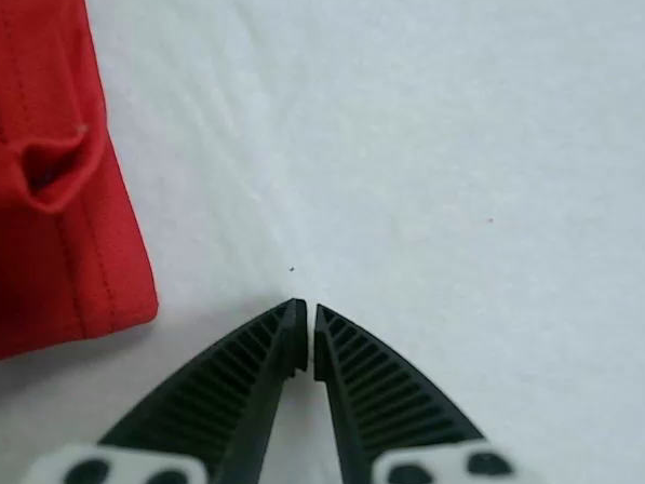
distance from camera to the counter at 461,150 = 14.0 centimetres.
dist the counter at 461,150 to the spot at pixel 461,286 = 3.9 centimetres.
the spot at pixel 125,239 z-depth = 12.4 centimetres.
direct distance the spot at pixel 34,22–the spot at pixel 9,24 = 0.6 centimetres.
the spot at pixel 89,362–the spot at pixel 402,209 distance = 9.3 centimetres.
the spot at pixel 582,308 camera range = 13.7 centimetres.
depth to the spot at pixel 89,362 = 12.8 centimetres.
